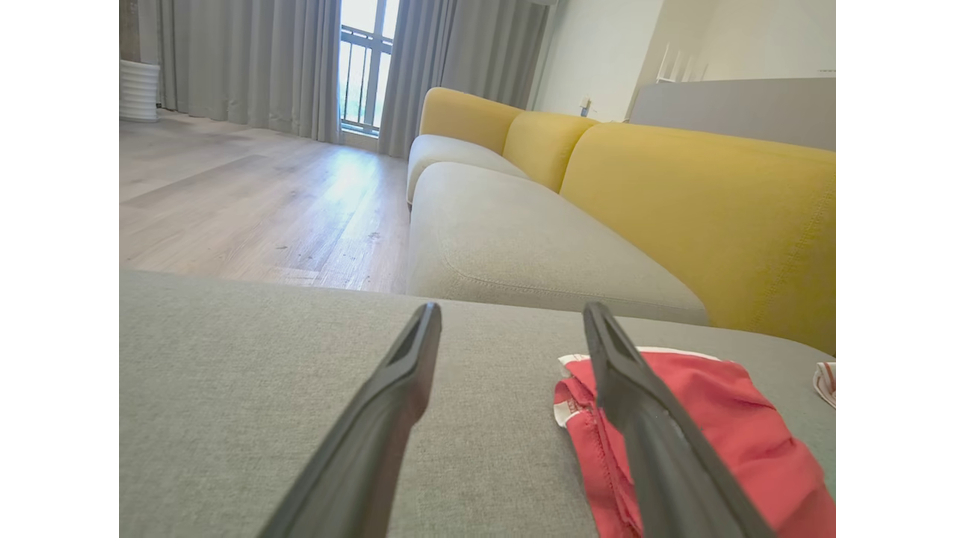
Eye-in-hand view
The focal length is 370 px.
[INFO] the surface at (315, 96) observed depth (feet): 11
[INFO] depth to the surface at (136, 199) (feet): 4
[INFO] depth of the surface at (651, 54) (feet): 5
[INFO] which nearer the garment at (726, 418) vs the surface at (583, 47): garment at (726, 418)
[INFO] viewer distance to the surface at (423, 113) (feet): 9
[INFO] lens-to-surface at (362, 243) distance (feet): 5
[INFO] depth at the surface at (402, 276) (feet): 4
